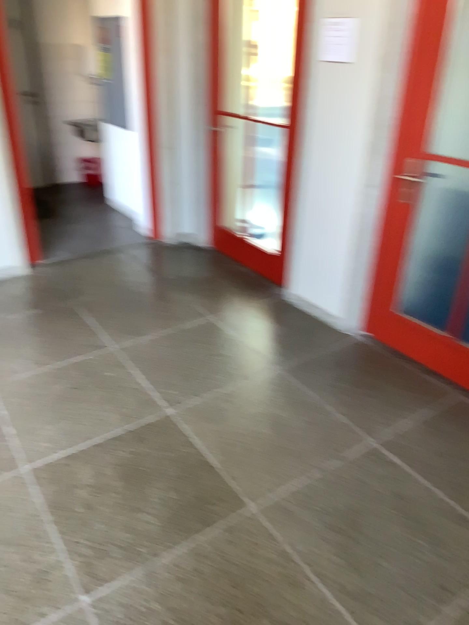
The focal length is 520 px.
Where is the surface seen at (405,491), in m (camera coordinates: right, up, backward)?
(0.69, -0.74, -2.08)

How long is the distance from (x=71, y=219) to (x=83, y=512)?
339cm

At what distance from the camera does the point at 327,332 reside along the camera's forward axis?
321 cm

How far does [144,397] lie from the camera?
259 cm

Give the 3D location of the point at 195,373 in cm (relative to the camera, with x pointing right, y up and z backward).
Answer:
(-20, -36, -279)

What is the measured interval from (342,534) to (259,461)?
1.51ft

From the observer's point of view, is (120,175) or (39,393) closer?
(39,393)

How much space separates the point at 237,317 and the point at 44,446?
1.48 meters

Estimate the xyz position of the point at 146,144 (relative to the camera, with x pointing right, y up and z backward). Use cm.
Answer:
(-71, 132, -423)

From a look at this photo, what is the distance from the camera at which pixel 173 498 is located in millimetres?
2027

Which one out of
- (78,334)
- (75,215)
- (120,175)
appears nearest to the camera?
(78,334)

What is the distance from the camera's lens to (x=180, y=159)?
4340 millimetres

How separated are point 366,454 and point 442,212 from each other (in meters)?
1.29

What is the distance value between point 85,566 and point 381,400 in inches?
61.3

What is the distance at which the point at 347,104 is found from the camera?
275cm

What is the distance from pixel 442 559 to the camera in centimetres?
182

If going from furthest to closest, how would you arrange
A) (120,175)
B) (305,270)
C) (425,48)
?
(120,175), (305,270), (425,48)

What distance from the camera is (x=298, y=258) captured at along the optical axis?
11.5 ft

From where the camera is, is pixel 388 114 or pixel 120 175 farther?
pixel 120 175

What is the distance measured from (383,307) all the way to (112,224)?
276cm

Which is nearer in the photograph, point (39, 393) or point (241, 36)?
point (39, 393)

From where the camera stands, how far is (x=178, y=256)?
14.0 feet

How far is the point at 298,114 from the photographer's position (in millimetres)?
3107
